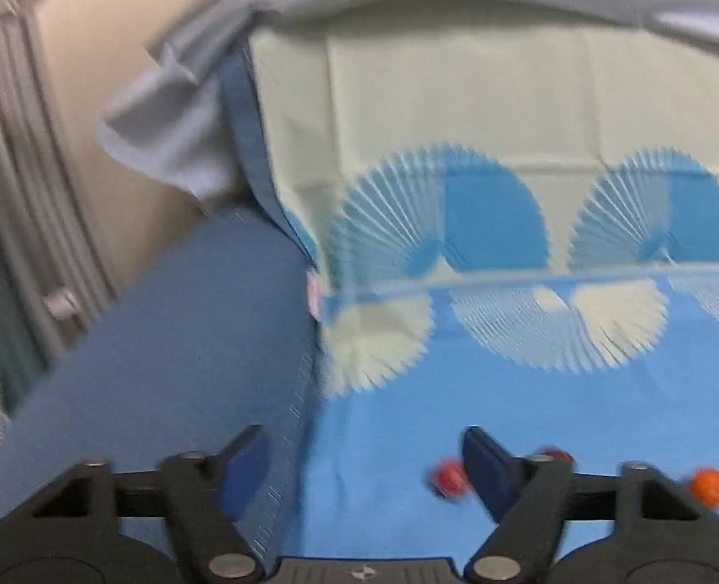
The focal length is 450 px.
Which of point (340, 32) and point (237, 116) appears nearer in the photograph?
point (340, 32)

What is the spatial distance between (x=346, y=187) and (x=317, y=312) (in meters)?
0.15

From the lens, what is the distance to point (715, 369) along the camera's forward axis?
1.060 ft

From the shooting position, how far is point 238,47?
19.58 inches

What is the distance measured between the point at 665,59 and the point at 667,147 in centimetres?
12.4

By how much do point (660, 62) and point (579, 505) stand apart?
0.61 meters

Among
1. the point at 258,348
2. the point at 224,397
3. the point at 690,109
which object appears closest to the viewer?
the point at 224,397

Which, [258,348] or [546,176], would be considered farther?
[546,176]

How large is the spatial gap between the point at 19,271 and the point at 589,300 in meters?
0.83

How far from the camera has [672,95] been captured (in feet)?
1.46

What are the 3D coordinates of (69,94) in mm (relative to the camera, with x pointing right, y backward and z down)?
(-542, -659, -382)

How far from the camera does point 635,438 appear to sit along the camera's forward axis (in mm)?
297

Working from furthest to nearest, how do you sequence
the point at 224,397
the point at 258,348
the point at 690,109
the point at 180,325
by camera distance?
the point at 690,109
the point at 258,348
the point at 180,325
the point at 224,397

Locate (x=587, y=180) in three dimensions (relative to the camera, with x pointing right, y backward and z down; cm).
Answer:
(28.4, -50.0, -14.4)

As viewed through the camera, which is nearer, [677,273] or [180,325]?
[180,325]

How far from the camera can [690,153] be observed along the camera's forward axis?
0.47 meters

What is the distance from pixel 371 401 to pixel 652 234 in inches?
17.16

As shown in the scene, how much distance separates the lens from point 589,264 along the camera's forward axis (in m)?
0.51

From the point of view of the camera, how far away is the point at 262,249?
0.47 metres

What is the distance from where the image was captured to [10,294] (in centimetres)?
58.5

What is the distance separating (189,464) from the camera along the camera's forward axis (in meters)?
0.09

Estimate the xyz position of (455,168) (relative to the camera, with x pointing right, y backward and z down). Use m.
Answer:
(0.113, -0.513, -0.148)
